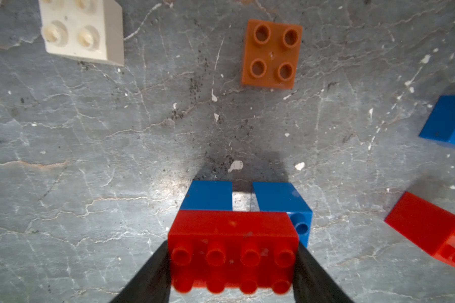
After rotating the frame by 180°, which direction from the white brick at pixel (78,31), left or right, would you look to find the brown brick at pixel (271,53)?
left
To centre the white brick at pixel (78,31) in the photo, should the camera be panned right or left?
left
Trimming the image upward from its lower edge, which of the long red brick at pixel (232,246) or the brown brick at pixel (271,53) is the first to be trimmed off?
the long red brick
